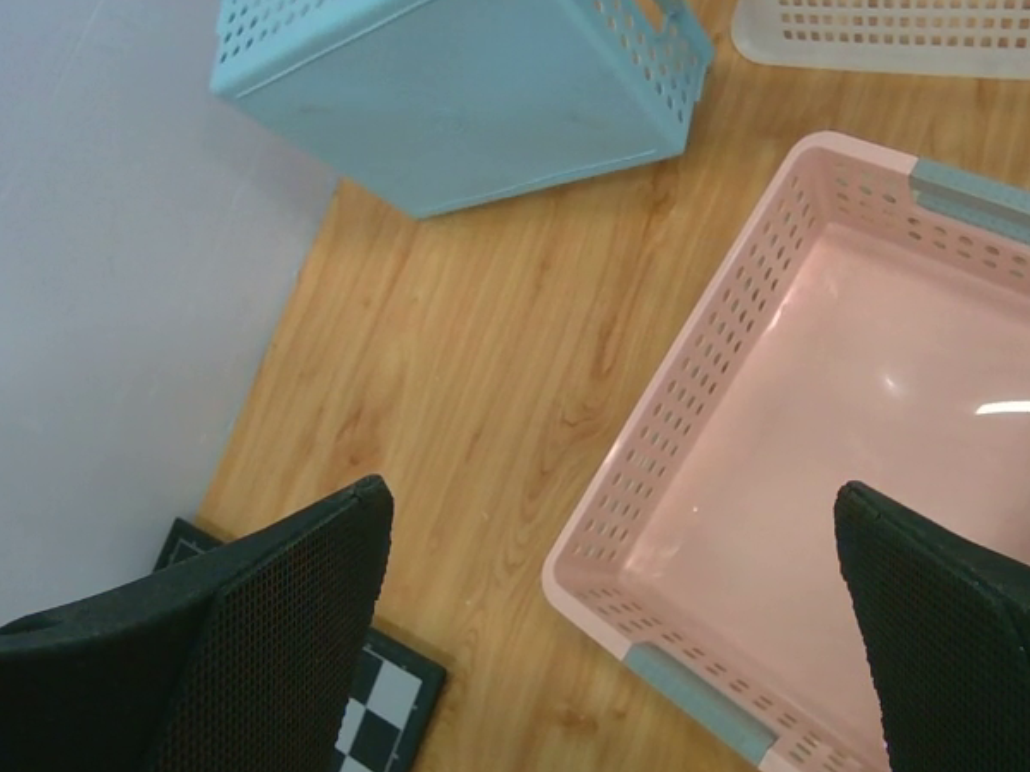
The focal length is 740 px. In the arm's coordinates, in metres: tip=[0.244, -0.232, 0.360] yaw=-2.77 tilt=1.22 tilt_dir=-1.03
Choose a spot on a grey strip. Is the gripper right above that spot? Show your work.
Grey strip: pixel (744, 733)
Going straight down, the gripper lands at: (845, 590)
Gap right in the image ~ -0.034 m
Gap up in the image ~ -0.071 m
Image right, in the arm's axes = (cos(yaw), sin(yaw)) = (cos(-2.77), sin(-2.77)) = (-0.932, -0.363)
Image up, in the arm's axes = (-sin(yaw), cos(yaw)) = (0.363, -0.932)
Move = gap right * image right + gap up * image up = -0.034 * (-0.932, -0.363) + (-0.071) * (0.363, -0.932) = (0.006, 0.079) m
Goal = tip + move = (0.244, -0.232) + (0.006, 0.079) = (0.250, -0.153) m
Length of the move = sqrt(0.006**2 + 0.079**2) = 0.079 m
Lined up (within 0.02 m)? 0.079 >= 0.02, so no
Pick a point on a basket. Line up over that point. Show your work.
Basket: pixel (941, 330)
Going straight down, the gripper lands at: (845, 590)
Gap right in the image ~ 0.071 m
Gap up in the image ~ 0.145 m
Image right, in the arm's axes = (cos(yaw), sin(yaw)) = (cos(-2.77), sin(-2.77)) = (-0.932, -0.363)
Image up, in the arm's axes = (-sin(yaw), cos(yaw)) = (0.363, -0.932)
Move = gap right * image right + gap up * image up = 0.071 * (-0.932, -0.363) + 0.145 * (0.363, -0.932) = (-0.014, -0.161) m
Goal = tip + move = (0.244, -0.232) + (-0.014, -0.161) = (0.230, -0.393) m
Length of the move = sqrt((-0.014)**2 + (-0.161)**2) = 0.162 m
Lined up before moving (within 0.02 m)? 0.162 >= 0.02, so no
